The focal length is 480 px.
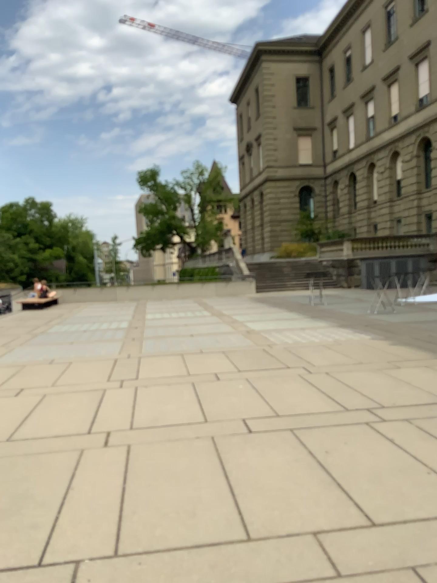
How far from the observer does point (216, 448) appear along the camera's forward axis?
4.03m

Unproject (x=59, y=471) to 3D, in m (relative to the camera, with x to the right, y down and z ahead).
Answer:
(-1.24, 1.40, 3.72)

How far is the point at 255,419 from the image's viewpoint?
4.69 m

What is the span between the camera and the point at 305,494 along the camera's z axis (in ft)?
10.5

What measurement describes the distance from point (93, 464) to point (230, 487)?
3.90 ft

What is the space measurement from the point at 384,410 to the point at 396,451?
97 centimetres

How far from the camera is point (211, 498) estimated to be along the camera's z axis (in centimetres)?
318

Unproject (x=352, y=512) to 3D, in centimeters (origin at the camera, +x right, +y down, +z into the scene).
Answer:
(82, 136, 295)

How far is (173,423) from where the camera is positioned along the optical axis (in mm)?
4711

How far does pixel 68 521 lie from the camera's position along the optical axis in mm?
2963

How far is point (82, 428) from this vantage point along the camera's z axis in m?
4.74

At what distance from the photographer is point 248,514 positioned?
9.75ft

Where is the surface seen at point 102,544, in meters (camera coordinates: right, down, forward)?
(-0.66, 1.43, 2.72)

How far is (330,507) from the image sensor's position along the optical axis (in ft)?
9.88
